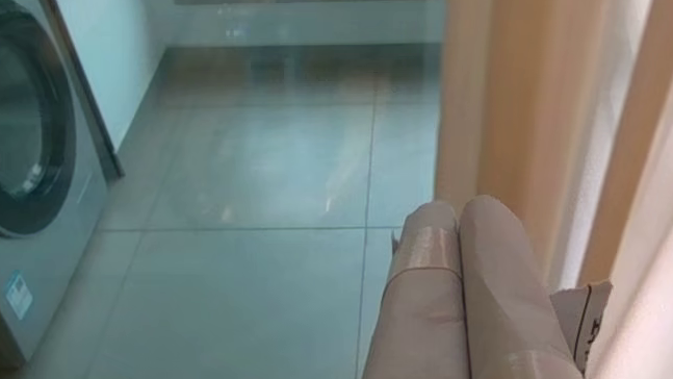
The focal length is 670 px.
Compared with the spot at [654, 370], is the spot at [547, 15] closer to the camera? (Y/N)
Y

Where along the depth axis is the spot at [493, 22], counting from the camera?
0.421 meters

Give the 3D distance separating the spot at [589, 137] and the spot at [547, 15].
0.107 meters

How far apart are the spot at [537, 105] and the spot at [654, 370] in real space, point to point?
0.625 meters

